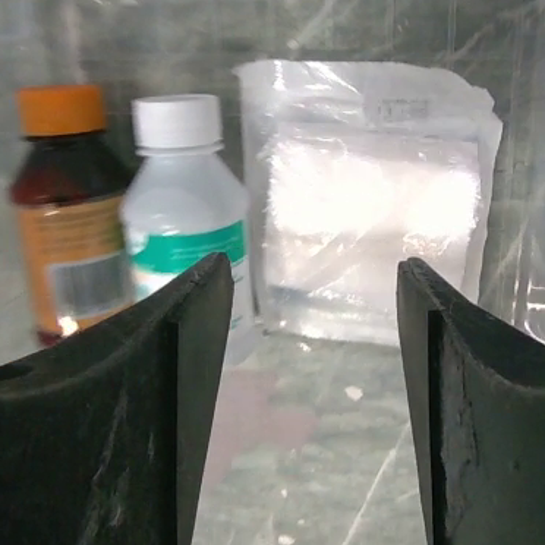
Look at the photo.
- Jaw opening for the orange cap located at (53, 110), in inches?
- 0.7 in
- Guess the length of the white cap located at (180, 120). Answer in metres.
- 0.030 m
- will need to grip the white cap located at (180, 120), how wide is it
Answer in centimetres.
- 1.8 cm
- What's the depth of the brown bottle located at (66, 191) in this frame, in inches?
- 8.0 in
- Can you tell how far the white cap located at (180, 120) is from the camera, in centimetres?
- 19.3 cm
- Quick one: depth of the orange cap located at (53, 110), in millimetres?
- 200 mm
